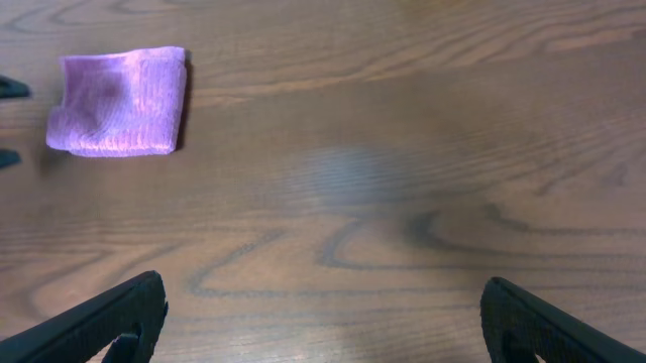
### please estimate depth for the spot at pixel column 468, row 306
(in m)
0.291

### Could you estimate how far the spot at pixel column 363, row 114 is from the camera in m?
0.389

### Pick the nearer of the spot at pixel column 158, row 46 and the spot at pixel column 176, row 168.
spot at pixel column 176, row 168

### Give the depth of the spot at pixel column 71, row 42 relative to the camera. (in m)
0.521

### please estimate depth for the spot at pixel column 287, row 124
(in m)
0.397

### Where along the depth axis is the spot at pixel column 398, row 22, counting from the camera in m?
0.445

